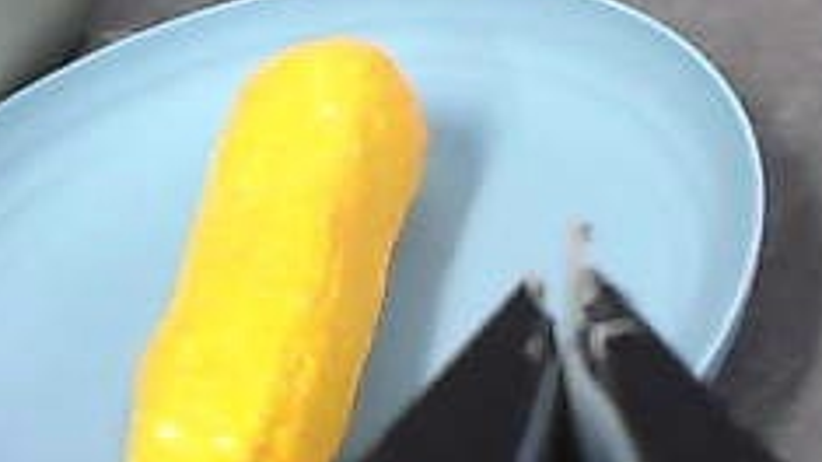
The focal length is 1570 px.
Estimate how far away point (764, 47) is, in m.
0.380
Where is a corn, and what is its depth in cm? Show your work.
Location: (253, 358)
Edge pixels: (175, 293), (364, 356)
Span in the image = √((364 - 175)² + (356 - 293)²) = 199 px
True span ≈ 3.6 cm
Depth = focal length · true span / span in the image = 1570 · 3.6 / 199 = 28.4 cm
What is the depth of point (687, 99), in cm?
34.0
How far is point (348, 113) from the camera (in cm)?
32.2
